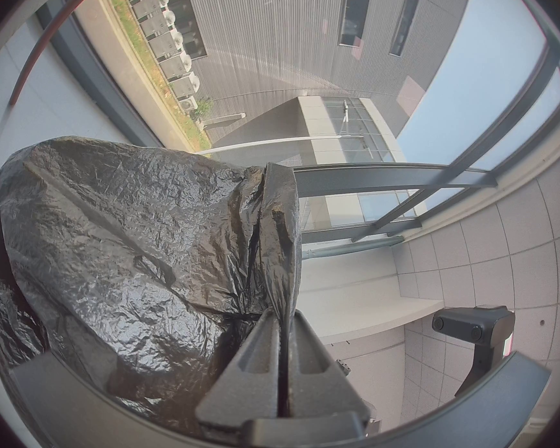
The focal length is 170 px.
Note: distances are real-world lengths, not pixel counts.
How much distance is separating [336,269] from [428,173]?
2456mm

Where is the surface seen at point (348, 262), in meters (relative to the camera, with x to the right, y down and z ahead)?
(1.361, 0.759, 3.122)

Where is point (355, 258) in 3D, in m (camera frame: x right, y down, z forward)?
(1.500, 0.697, 3.143)

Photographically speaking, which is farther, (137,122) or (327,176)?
(327,176)

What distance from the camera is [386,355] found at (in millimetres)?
2682

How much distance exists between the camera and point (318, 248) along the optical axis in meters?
2.99

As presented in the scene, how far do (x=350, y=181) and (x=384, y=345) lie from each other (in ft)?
12.73

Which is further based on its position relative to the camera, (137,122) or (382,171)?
(382,171)

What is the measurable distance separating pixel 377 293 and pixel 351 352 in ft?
4.48

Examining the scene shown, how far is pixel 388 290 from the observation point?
289.7 cm

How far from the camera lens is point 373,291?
2.91m

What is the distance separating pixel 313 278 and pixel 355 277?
34.11 inches

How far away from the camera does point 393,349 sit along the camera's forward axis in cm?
271.5

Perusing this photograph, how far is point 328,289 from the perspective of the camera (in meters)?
2.94

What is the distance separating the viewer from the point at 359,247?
9.805 feet

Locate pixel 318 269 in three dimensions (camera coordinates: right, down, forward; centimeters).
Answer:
(73.9, 86.4, 307.4)

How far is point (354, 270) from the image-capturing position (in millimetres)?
3078

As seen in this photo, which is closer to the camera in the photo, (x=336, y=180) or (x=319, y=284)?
(x=336, y=180)

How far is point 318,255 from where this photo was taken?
295.8cm

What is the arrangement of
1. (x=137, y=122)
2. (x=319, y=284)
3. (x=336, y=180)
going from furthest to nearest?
1. (x=319, y=284)
2. (x=336, y=180)
3. (x=137, y=122)

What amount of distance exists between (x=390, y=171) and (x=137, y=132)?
1383mm

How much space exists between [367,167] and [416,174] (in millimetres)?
406

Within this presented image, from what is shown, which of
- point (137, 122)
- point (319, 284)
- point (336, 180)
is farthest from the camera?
point (319, 284)
